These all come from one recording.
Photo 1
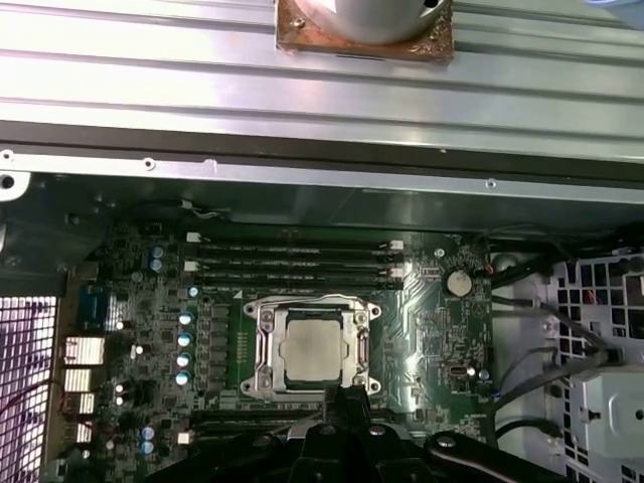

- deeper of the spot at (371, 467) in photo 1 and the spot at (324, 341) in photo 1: spot at (324, 341) in photo 1
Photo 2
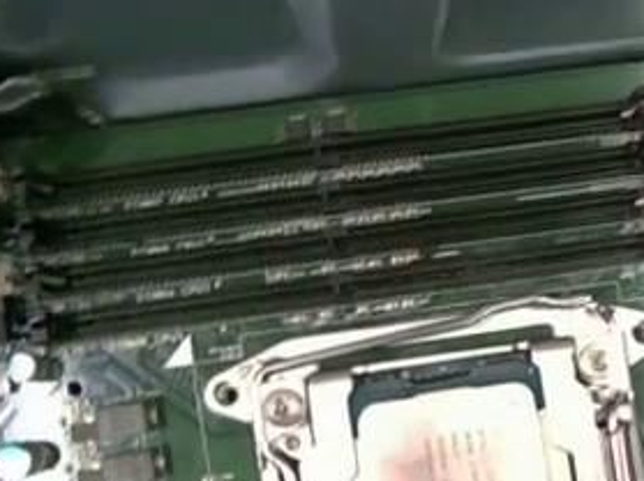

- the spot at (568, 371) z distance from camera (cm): 19
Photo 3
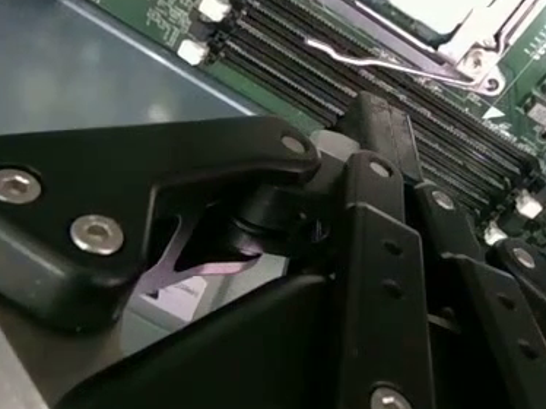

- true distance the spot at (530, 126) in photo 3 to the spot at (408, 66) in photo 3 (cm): 6
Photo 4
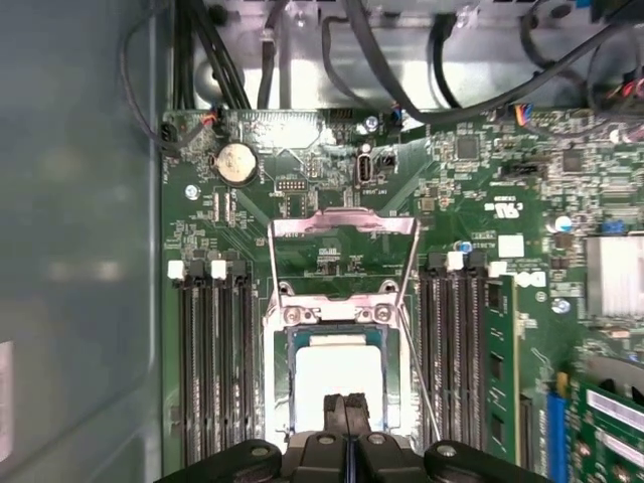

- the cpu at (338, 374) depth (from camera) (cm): 20
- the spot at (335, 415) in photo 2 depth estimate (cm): 20
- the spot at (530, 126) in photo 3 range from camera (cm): 23
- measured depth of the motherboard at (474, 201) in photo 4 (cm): 21
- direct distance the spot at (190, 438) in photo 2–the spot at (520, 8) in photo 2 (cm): 11
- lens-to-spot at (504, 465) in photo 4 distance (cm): 10
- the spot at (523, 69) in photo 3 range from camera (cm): 21
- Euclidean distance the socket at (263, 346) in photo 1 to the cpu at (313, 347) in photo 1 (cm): 4
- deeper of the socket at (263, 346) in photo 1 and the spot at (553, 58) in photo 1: spot at (553, 58) in photo 1
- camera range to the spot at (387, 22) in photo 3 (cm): 21
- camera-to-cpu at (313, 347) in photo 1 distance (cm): 29
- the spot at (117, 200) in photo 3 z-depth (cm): 8
